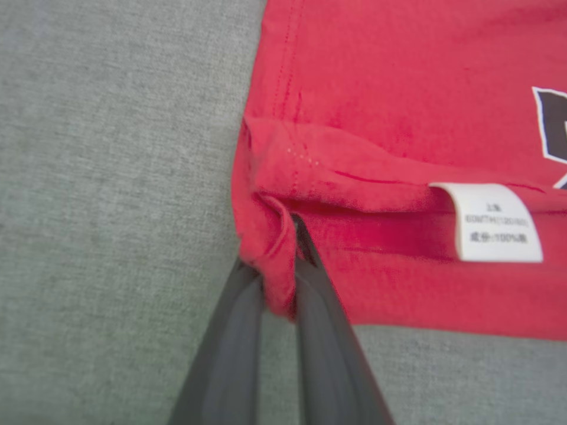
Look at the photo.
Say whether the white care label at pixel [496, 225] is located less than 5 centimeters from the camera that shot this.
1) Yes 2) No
2) No

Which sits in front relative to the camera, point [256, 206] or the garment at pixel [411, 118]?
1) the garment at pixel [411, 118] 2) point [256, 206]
2) point [256, 206]

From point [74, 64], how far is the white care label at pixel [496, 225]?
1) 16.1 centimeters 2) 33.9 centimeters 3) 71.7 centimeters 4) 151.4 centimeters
1) 16.1 centimeters

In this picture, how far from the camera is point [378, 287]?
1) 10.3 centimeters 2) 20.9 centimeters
1) 10.3 centimeters

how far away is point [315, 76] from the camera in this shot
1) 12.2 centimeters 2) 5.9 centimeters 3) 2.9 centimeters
1) 12.2 centimeters

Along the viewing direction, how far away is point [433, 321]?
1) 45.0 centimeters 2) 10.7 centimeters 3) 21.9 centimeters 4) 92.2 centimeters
2) 10.7 centimeters

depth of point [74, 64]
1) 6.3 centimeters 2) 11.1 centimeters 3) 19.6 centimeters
2) 11.1 centimeters

